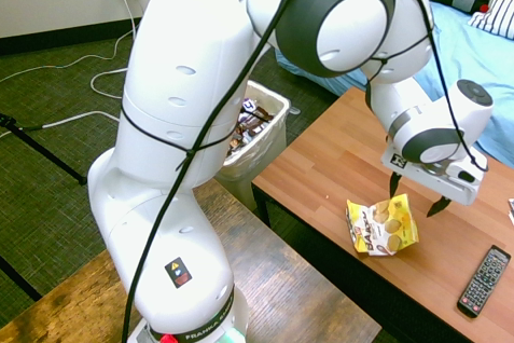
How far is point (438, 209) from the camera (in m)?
0.880
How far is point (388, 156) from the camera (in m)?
0.850
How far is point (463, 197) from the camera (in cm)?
81.7
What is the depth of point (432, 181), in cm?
83.2
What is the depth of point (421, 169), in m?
0.830
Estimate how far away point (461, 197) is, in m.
0.820
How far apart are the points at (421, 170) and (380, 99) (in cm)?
19.9
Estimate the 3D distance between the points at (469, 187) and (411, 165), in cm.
11.5
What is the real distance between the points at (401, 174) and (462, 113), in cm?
24.2
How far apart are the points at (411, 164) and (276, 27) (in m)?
0.564
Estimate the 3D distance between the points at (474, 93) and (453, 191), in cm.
23.4
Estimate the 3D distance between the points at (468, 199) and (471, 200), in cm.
0.7
